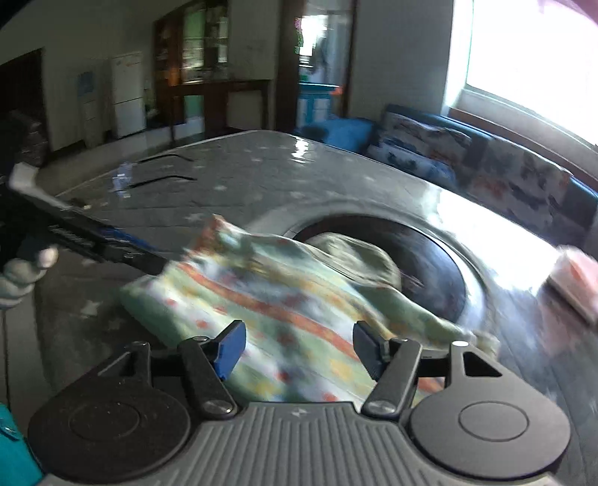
Question: From the camera's point of view, which is nearer: the spot at pixel (264, 77) or the spot at pixel (450, 408)?
Answer: spot at pixel (450, 408)

Question: Check which of the spot at pixel (367, 32) and the spot at pixel (280, 73) is farther from the camera.
Answer: spot at pixel (280, 73)

Question: What's the z-distance of the spot at pixel (364, 86) from the camera? (Unit: m) Roughly is fine. Digits only.
Answer: 1.8

Question: does the spot at pixel (327, 218) exceed 0.2 m in distance from the camera
Answer: Yes

Question: Tell me the distance between the spot at pixel (264, 77) and the spot at pixel (450, 408). (Unit: m) Roughly is fine. Digits only.
Answer: 3.0

Question: distance camera the spot at pixel (302, 158)
(Unit: m) Roughly is fine. Digits only.
Answer: 0.6

Question: Q: distance between the spot at pixel (367, 32) and the spot at pixel (302, 158)? (Unit: m) Roughly is fine. Digits only.
Answer: 1.9

